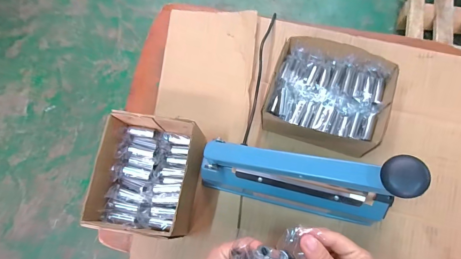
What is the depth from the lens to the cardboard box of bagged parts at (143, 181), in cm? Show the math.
Opposite edges: (155, 115), (133, 232)
Actual span across the view ≈ 20.3 cm
Span in pixels = √((155 - 133)² + (232 - 115)²) = 119 px
Focal length ≈ 270 px
Depth = focal length · actual span / span in pixels = 270 · 20.3 / 119 = 46.1 cm
